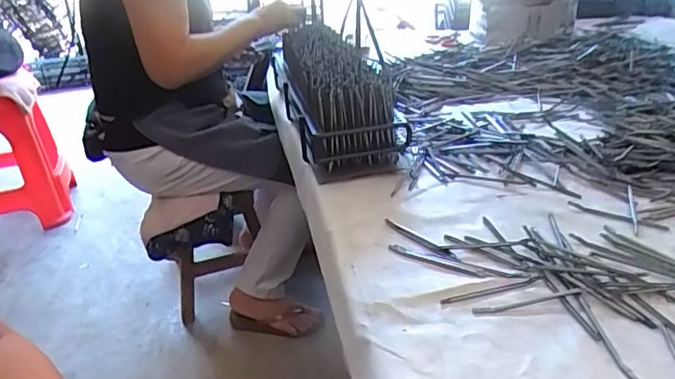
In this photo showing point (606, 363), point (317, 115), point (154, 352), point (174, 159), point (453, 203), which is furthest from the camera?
point (154, 352)

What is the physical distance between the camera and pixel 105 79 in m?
1.032

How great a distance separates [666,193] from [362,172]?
16.45 inches

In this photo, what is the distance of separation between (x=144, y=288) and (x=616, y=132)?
1.141 m

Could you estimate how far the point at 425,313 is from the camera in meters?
0.552

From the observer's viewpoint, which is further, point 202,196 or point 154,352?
point 154,352

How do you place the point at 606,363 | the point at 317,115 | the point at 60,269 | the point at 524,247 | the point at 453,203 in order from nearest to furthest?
the point at 606,363 → the point at 524,247 → the point at 453,203 → the point at 317,115 → the point at 60,269

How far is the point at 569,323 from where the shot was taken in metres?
0.524

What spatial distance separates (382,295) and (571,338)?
187mm

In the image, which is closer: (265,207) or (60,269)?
(265,207)

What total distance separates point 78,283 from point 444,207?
116.1 cm

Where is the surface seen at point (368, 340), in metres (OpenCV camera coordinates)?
(0.030, 0.147, 0.524)

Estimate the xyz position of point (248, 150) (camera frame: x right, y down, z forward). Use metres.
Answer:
(-0.184, -0.080, 1.105)

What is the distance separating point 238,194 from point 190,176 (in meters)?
0.104

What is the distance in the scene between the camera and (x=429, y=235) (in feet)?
2.219

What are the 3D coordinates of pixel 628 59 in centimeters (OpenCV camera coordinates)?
(62.9, -28.2, 116.2)

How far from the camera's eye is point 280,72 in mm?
1140

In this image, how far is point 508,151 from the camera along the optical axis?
0.839m

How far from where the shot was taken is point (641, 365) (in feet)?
1.548

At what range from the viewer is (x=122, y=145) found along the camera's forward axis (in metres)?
1.061

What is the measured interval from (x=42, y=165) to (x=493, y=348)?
59.65 inches

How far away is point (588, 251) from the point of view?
24.40 inches

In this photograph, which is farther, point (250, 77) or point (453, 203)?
point (250, 77)
